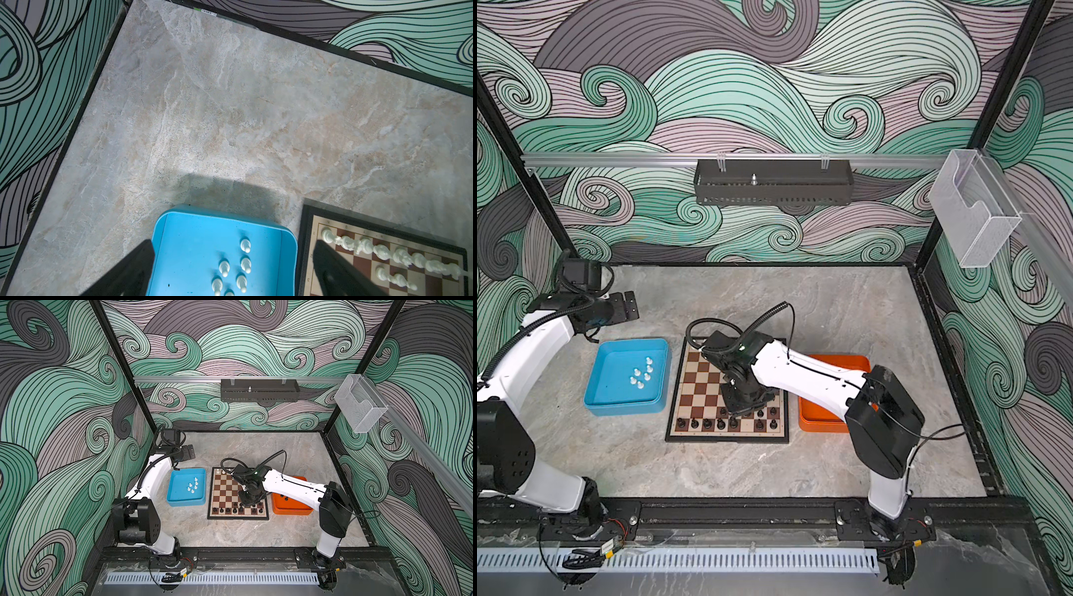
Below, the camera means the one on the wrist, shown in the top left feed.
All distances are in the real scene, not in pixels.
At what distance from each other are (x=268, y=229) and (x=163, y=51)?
1.145 feet

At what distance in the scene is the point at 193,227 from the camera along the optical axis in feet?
0.843

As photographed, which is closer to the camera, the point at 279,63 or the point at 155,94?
the point at 155,94

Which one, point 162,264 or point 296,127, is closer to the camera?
point 162,264

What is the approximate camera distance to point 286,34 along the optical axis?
35.4 cm

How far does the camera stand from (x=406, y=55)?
0.363 metres

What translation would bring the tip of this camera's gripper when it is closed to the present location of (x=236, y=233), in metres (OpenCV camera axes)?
(0.006, 0.068, 0.167)

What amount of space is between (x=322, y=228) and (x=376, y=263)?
0.100 m

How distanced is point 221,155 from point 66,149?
0.818 ft

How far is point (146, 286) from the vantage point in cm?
8.6

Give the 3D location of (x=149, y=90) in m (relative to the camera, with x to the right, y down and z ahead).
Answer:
(-0.147, -0.101, 0.293)

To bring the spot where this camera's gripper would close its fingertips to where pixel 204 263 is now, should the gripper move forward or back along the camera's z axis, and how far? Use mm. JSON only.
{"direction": "forward", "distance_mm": 156}

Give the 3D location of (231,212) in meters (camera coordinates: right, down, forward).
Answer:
(-0.002, 0.091, 0.269)

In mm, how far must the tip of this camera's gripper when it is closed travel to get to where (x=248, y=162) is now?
198

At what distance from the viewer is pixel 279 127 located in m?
0.305

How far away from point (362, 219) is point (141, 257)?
34.6cm

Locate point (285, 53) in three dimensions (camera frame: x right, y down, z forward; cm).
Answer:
(10.6, -18.7, 33.7)

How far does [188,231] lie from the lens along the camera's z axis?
10.04 inches

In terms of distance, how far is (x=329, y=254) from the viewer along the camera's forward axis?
8.0 centimetres

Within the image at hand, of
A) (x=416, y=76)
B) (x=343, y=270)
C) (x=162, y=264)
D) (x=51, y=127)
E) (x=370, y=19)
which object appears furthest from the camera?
(x=416, y=76)

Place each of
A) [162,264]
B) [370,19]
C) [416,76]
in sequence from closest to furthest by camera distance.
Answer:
1. [162,264]
2. [370,19]
3. [416,76]

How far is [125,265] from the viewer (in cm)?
7.3

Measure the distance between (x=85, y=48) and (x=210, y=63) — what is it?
232 millimetres

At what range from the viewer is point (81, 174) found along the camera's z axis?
0.258 meters

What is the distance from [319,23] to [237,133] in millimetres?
284

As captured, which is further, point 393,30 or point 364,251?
point 393,30

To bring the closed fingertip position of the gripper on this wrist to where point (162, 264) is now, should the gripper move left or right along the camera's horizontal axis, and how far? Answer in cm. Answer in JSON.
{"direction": "left", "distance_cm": 10.3}
